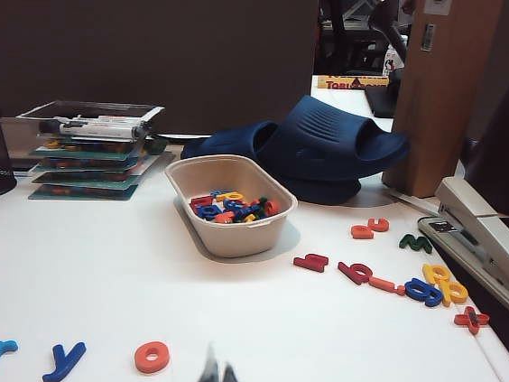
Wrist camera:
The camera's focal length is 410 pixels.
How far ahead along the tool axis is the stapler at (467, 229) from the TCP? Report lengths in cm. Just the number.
28.3
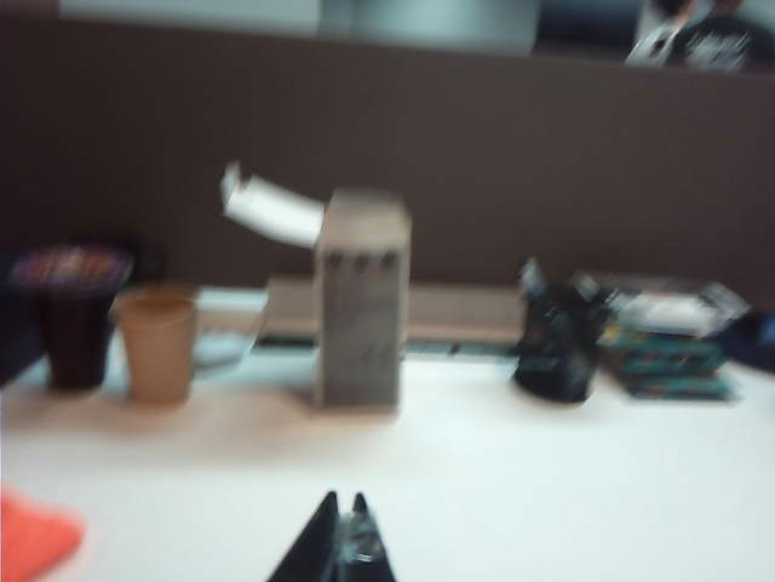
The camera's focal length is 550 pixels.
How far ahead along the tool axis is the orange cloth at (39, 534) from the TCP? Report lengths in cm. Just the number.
16.1
